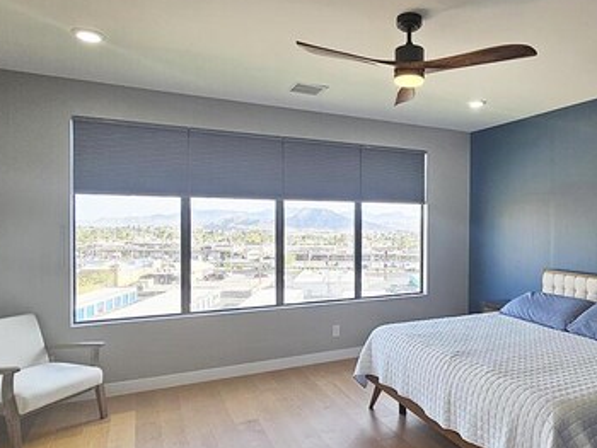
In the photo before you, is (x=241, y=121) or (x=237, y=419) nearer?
(x=237, y=419)

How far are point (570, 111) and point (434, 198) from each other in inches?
70.9

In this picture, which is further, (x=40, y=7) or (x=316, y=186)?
(x=316, y=186)

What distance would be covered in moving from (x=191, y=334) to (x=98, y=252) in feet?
3.54

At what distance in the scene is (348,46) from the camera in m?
2.90

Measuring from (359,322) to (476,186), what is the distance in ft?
7.31

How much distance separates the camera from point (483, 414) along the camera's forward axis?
2.29 meters

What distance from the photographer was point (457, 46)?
274 centimetres

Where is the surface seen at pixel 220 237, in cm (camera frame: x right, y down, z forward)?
(-69, 13, 462)

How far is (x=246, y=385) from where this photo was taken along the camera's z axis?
4270 millimetres

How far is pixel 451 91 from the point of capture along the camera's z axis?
3.76 m

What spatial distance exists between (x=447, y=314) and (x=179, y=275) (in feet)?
10.2

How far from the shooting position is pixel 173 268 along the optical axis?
177 inches

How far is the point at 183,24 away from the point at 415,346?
99.2 inches

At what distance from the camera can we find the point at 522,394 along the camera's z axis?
2109 mm

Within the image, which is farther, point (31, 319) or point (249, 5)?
point (31, 319)

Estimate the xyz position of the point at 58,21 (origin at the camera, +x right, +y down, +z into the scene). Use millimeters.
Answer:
(-1343, -1187, 2938)

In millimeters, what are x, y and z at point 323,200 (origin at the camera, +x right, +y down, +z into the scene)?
(315, -261, 4894)

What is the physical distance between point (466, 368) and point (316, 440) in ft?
4.02

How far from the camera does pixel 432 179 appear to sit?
17.3 ft

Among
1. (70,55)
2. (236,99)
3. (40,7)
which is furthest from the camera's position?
(236,99)

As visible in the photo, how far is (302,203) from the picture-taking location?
4855 mm

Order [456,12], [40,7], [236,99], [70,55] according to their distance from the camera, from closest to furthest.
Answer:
1. [456,12]
2. [40,7]
3. [70,55]
4. [236,99]
